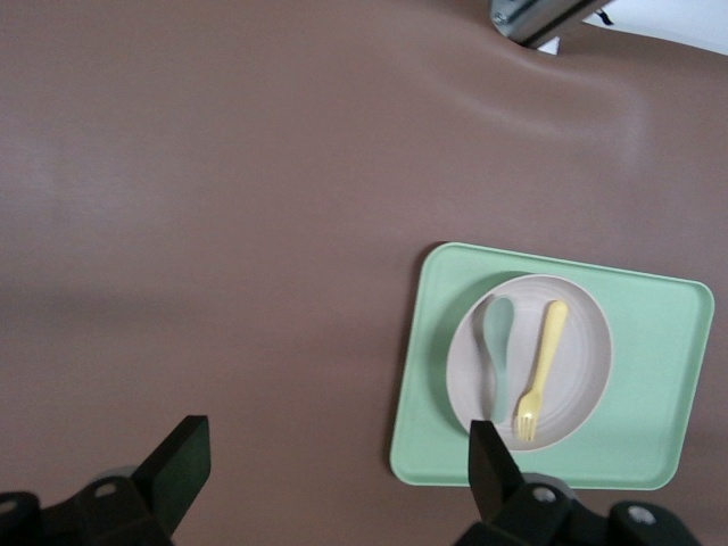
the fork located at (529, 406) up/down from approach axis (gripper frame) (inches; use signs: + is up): -4.2
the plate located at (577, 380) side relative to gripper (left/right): right
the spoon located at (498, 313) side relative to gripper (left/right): right
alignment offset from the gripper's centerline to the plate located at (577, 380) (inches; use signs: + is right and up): 9.8, -3.3
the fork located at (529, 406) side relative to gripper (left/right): right
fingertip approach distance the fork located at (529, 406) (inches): 12.2
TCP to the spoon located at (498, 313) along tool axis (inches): 11.5
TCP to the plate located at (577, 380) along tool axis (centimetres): 32.9
